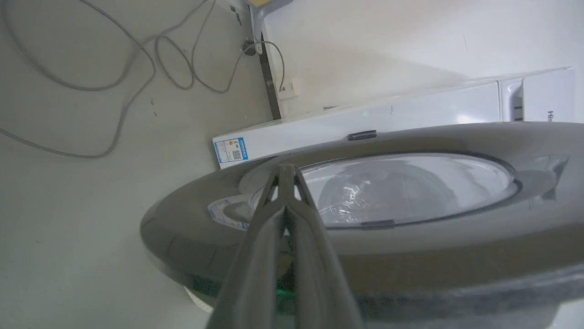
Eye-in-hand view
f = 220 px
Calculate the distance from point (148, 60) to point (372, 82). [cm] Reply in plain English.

Point (148, 60) and point (372, 82) are 86.0 cm apart.

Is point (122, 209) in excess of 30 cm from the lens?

Yes

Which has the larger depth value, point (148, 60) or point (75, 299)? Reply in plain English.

Comparing how far point (148, 60) and point (75, 299) are from the camera, the farther is point (148, 60).

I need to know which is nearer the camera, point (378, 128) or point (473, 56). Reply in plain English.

In the depth comparison of point (378, 128) and point (473, 56), the closer one is point (378, 128).

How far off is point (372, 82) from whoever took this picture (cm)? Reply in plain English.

Point (372, 82) has a depth from the camera of 100.1 cm.

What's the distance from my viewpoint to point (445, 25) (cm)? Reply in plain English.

The photo places point (445, 25) at a depth of 84.9 cm.

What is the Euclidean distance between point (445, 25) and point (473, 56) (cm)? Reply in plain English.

As the crow flies, point (445, 25) to point (473, 56) is 16.3 cm.

